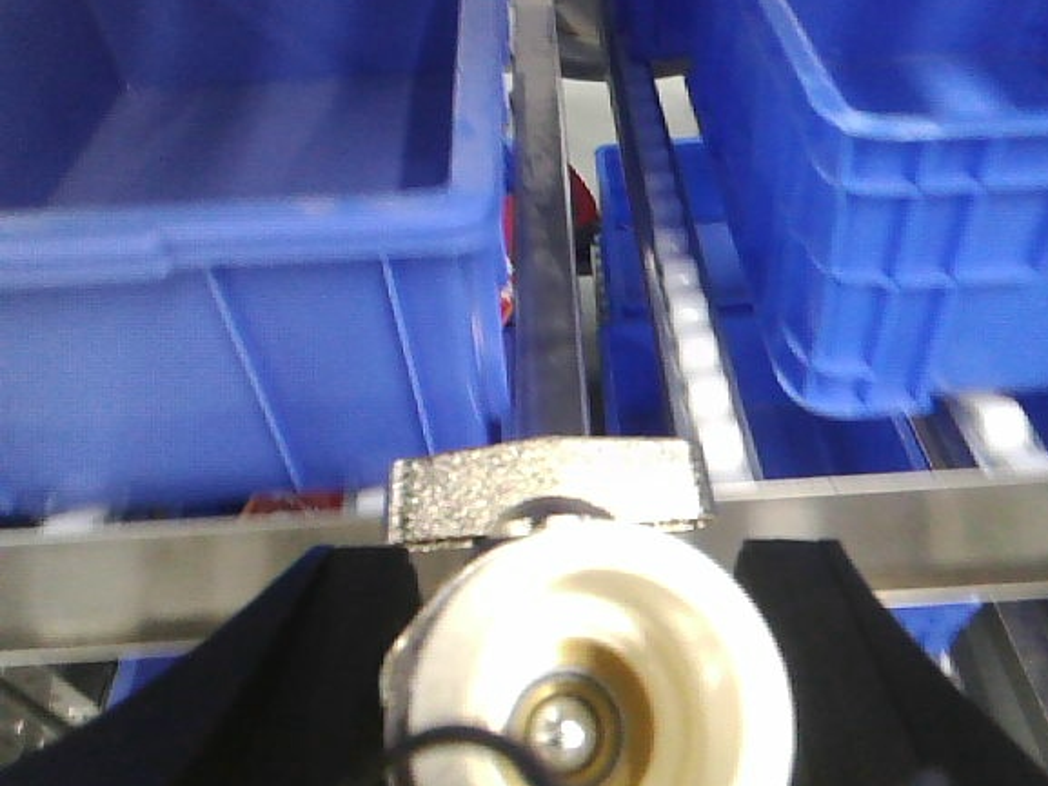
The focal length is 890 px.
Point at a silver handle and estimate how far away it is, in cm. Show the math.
Location: (547, 491)
Opposite edges: (388, 500), (703, 478)
Size in pixels = √((703 - 388)² + (500 - 478)²) = 316 px
Actual size ≈ 4.6 cm
Depth = focal length · actual size / size in pixels = 890 · 4.6 / 316 = 13.0 cm
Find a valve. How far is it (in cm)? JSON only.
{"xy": [600, 659], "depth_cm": 10.0}
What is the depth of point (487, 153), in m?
0.349
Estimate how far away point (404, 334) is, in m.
0.373
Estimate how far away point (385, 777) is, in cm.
8.4
